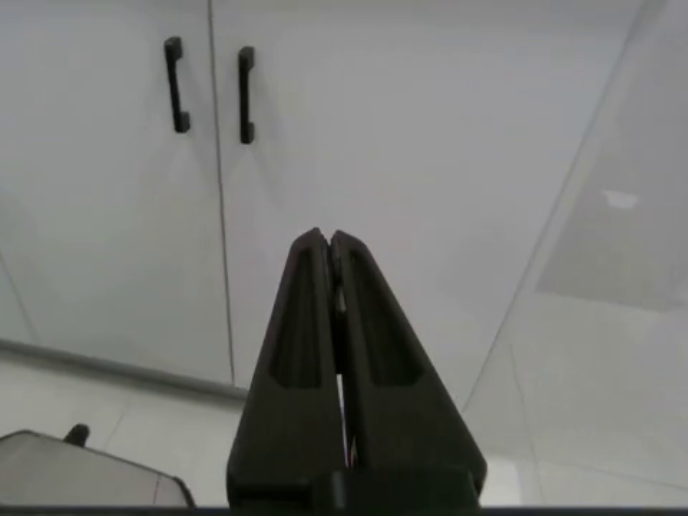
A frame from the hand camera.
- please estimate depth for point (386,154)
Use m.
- Approx. 0.514m
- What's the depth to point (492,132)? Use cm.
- Approx. 48.4cm
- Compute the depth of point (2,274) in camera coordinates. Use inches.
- Approx. 29.0in
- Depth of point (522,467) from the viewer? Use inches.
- Approx. 33.3in
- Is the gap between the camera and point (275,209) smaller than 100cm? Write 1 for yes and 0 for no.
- 1
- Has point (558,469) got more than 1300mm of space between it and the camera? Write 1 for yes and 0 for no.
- 0
